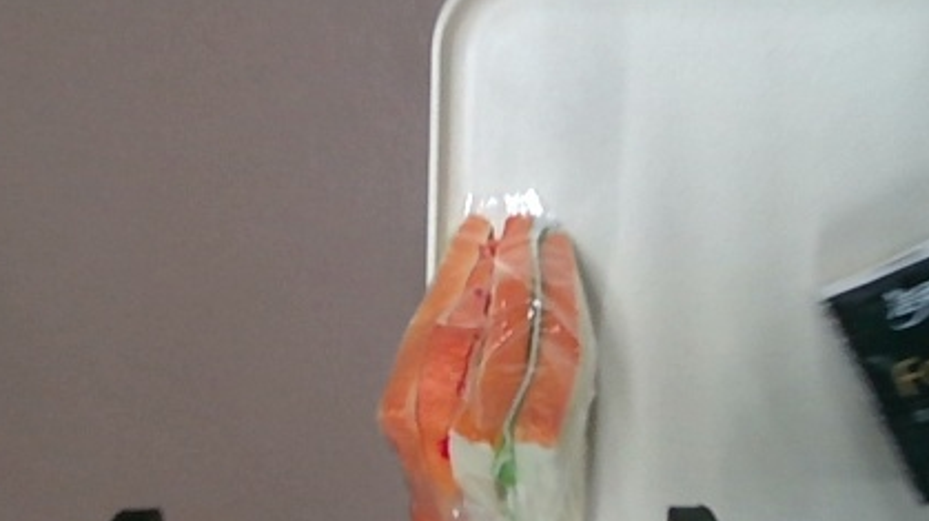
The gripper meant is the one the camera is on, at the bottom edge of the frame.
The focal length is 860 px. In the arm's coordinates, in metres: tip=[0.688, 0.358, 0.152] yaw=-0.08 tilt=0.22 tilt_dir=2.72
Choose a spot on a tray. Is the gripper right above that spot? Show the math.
Tray: at (746, 123)
Going straight down, the gripper lands at: (518, 384)
Gap right in the picture ≈ 0.069 m
Gap up in the picture ≈ 0.078 m
Picture right, in the arm's axes = (cos(yaw), sin(yaw)) = (cos(-0.08), sin(-0.08)) = (0.997, -0.080)
Picture up, in the arm's axes = (-sin(yaw), cos(yaw)) = (0.080, 0.997)
Move = gap right × picture right + gap up × picture up = 0.069 × (0.997, -0.080) + 0.078 × (0.080, 0.997) = (0.075, 0.072) m
New position = tip + move = (0.688, 0.358) + (0.075, 0.072) = (0.763, 0.430) m
Length of the move = √(0.075² + 0.072²) = 0.104 m
Lined up (within 0.02 m)? 0.104 ≥ 0.02, so no
